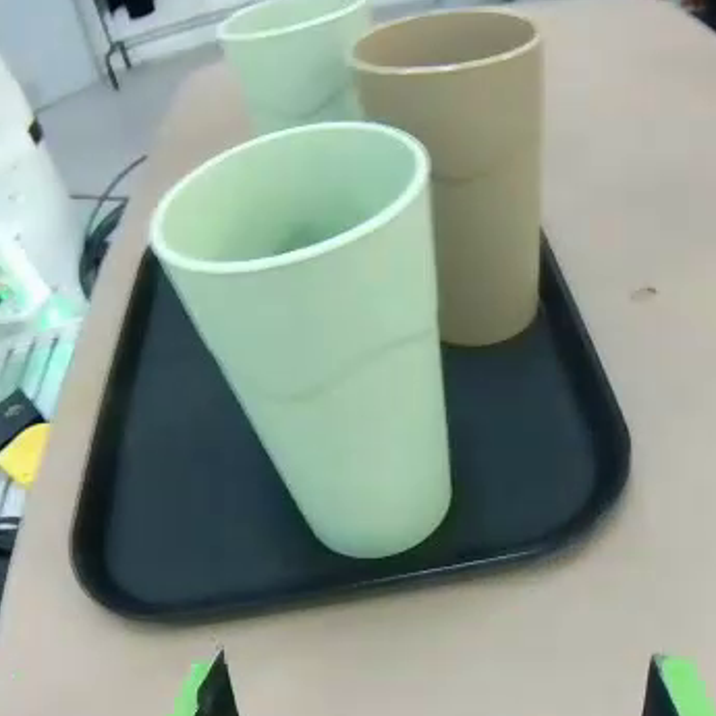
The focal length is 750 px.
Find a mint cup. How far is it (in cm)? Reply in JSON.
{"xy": [291, 200], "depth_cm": 25.7}
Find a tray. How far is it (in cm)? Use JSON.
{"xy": [189, 532], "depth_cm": 33.6}
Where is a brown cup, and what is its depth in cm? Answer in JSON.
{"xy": [453, 79], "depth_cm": 26.5}
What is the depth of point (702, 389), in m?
0.356
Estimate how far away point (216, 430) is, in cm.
37.6
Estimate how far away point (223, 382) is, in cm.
39.8
